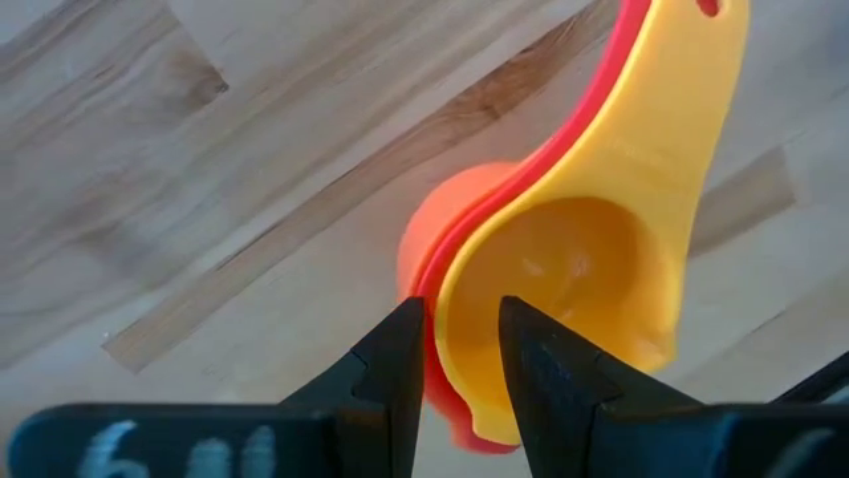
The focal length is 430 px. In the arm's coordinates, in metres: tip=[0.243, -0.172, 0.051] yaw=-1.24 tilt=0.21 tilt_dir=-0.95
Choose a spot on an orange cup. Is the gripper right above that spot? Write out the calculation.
Orange cup: at (438, 239)
Spot straight below the gripper: (463, 311)
Error right in the picture ≈ -0.005 m
Error up in the picture ≈ 0.019 m
Picture right, in the arm's axes = (cos(yaw), sin(yaw)) = (cos(-1.24), sin(-1.24)) = (0.325, -0.946)
Picture up, in the arm's axes = (-sin(yaw), cos(yaw)) = (0.946, 0.325)
Move = error right * picture right + error up * picture up = -0.005 * (0.325, -0.946) + 0.019 * (0.946, 0.325) = (0.016, 0.011) m
Goal = tip + move = (0.243, -0.172) + (0.016, 0.011) = (0.259, -0.161) m
Distance to move = sqrt(0.016^2 + 0.011^2) = 0.019 m
Lined up (within 0.02 m)? 0.019 < 0.02, so yes
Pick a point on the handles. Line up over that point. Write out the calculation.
Handles: at (677, 100)
Spot straight below the gripper: (463, 311)
Error right in the picture ≈ 0.051 m
Error up in the picture ≈ 0.053 m
Picture right, in the arm's axes = (cos(yaw), sin(yaw)) = (cos(-1.24), sin(-1.24)) = (0.325, -0.946)
Picture up, in the arm's axes = (-sin(yaw), cos(yaw)) = (0.946, 0.325)
Move = error right * picture right + error up * picture up = 0.051 * (0.325, -0.946) + 0.053 * (0.946, 0.325) = (0.067, -0.031) m
Goal = tip + move = (0.243, -0.172) + (0.067, -0.031) = (0.310, -0.203) m
Distance to move = sqrt(0.067^2 + (-0.031)^2) = 0.074 m
Lined up before moving (within 0.02 m)? 0.074 >= 0.02, so no
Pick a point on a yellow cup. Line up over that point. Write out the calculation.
Yellow cup: at (583, 266)
Spot straight below the gripper: (463, 311)
Error right in the picture ≈ 0.043 m
Error up in the picture ≈ 0.004 m
Picture right, in the arm's axes = (cos(yaw), sin(yaw)) = (cos(-1.24), sin(-1.24)) = (0.325, -0.946)
Picture up, in the arm's axes = (-sin(yaw), cos(yaw)) = (0.946, 0.325)
Move = error right * picture right + error up * picture up = 0.043 * (0.325, -0.946) + 0.004 * (0.946, 0.325) = (0.018, -0.039) m
Goal = tip + move = (0.243, -0.172) + (0.018, -0.039) = (0.261, -0.211) m
Distance to move = sqrt(0.018^2 + (-0.039)^2) = 0.043 m
Lined up before moving (within 0.02 m)? 0.043 >= 0.02, so no
